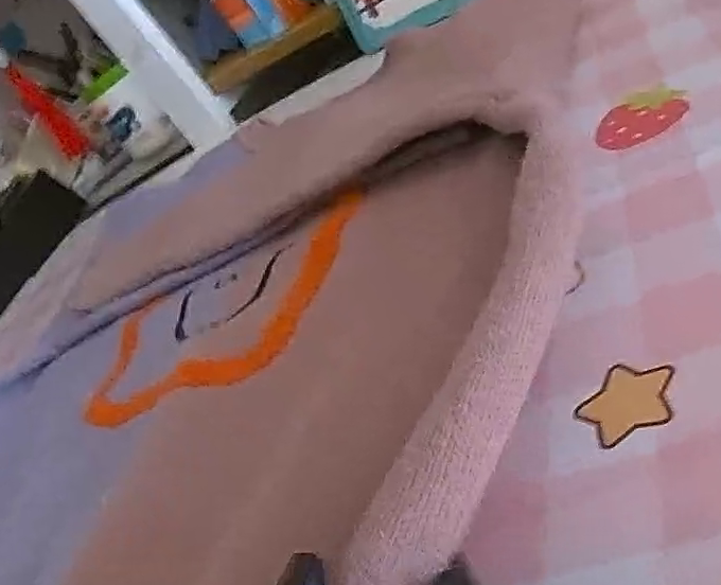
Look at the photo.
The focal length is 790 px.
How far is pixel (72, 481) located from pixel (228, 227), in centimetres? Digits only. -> 15.7
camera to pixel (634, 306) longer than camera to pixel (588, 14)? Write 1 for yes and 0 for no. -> 0
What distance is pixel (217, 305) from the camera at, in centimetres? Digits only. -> 34.8
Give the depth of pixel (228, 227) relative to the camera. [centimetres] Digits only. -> 39.0
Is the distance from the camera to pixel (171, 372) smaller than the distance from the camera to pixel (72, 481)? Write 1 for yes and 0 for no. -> 0
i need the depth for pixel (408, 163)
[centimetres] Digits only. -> 33.6
